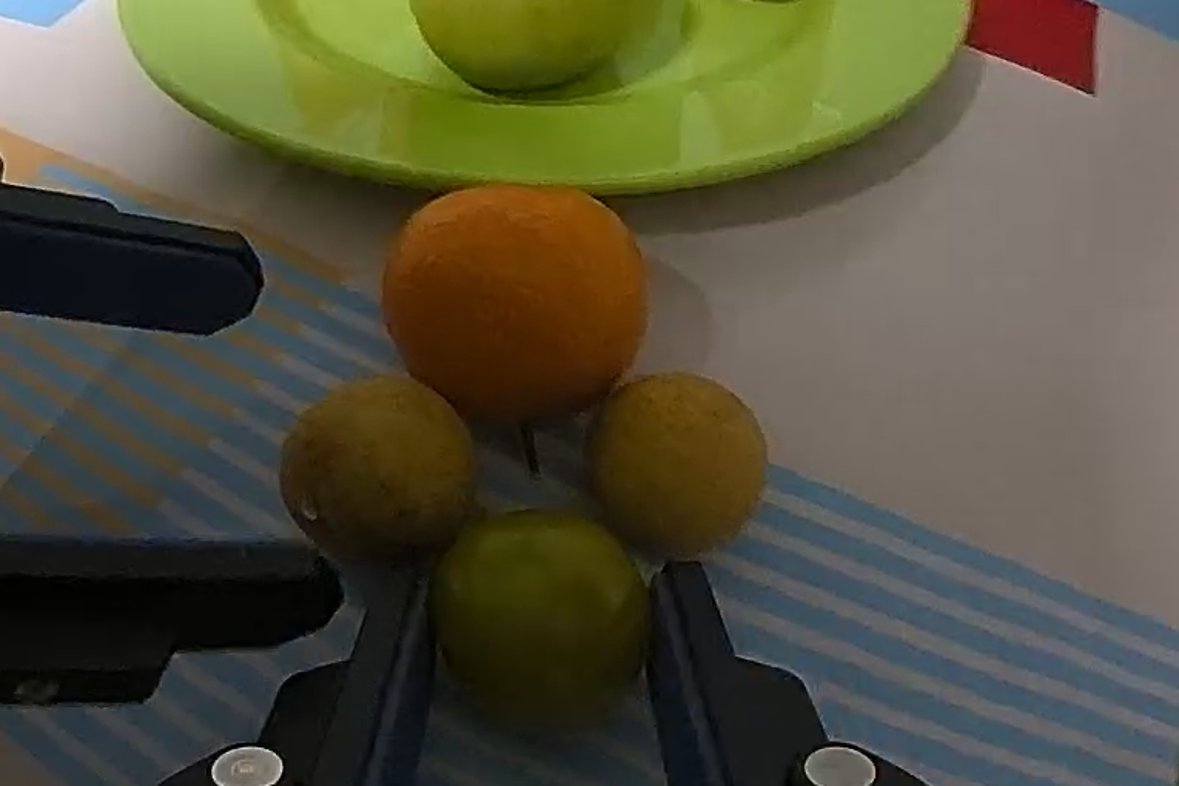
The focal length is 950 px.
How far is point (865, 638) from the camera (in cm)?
13.2
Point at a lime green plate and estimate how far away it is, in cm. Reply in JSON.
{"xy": [298, 56], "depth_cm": 20.0}
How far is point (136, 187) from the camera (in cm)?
19.0
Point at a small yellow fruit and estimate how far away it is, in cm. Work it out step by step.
Location: (675, 453)
Endpoints: (595, 423), (758, 504)
Size in the image = √((758 - 595)² + (504 - 423)²) = 182 px
Real size ≈ 2.6 cm
Depth = focal length · real size / size in the image = 950 · 2.6 / 182 = 13.6 cm
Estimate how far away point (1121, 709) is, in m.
0.121
